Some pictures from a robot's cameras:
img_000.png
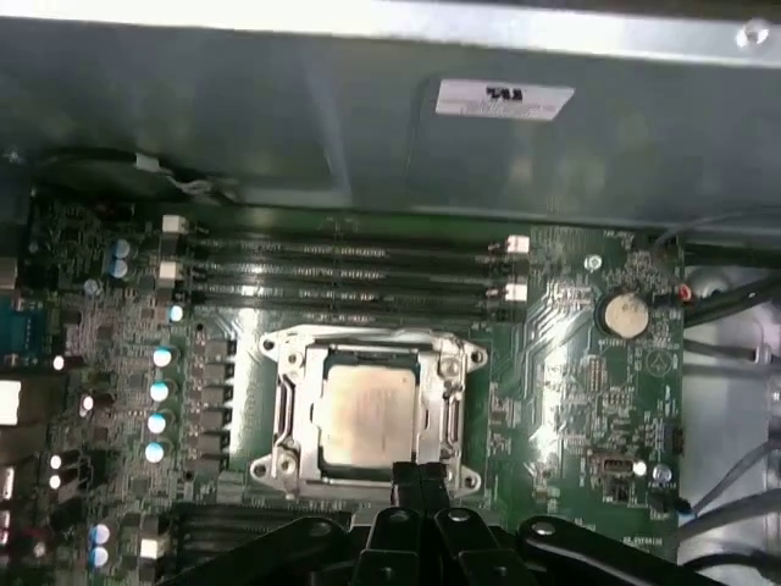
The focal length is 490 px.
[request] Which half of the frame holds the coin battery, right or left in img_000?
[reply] right
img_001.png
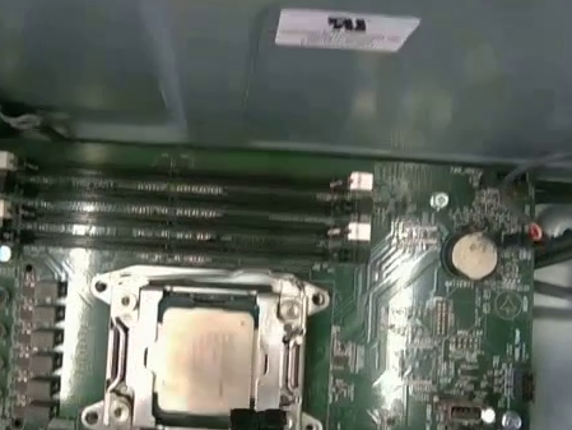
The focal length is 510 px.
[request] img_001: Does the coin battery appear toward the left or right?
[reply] right
